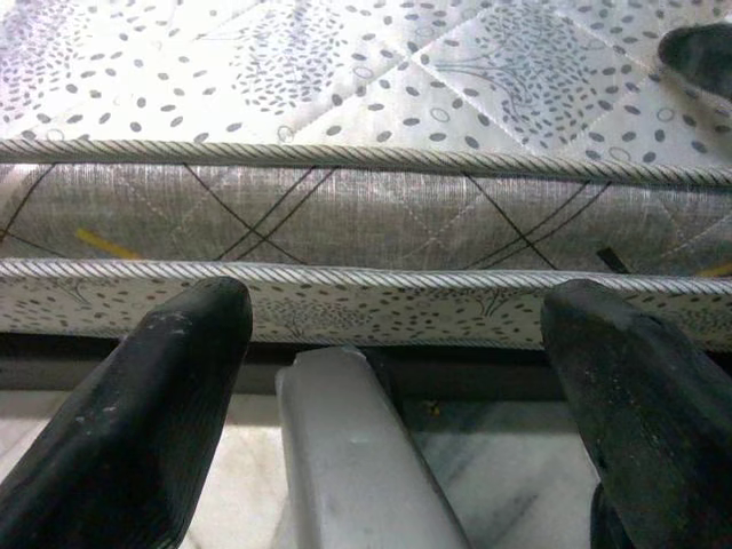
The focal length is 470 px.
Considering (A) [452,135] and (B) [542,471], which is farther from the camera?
(B) [542,471]

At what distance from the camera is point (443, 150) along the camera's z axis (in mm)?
228

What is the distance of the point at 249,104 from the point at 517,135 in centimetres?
13.8

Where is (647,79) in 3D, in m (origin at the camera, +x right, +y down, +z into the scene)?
(0.149, -0.106, 0.249)

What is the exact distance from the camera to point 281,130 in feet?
0.773

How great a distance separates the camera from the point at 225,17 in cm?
27.3

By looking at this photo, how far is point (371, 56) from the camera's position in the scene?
25.6 centimetres

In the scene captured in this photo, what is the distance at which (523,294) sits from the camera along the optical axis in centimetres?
26.7

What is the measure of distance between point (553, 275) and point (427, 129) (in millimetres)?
104

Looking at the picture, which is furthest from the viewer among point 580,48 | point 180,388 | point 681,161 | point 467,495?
point 467,495

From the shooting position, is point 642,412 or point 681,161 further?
point 681,161

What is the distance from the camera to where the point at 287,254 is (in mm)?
251

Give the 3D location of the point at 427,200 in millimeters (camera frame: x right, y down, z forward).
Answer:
(28, -37, 230)

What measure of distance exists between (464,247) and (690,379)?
18.3cm

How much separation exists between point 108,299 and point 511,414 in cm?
46.9

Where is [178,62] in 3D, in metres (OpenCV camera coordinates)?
(-0.106, -0.119, 0.258)

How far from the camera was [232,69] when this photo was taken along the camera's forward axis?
25.5cm

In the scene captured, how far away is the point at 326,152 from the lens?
0.227 m

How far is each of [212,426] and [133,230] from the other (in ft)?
0.653

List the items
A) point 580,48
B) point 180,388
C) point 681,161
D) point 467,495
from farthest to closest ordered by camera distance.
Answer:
1. point 467,495
2. point 580,48
3. point 681,161
4. point 180,388

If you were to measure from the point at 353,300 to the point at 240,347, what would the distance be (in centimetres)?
18.7

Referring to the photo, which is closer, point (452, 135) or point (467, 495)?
point (452, 135)

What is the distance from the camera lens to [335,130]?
23.5cm
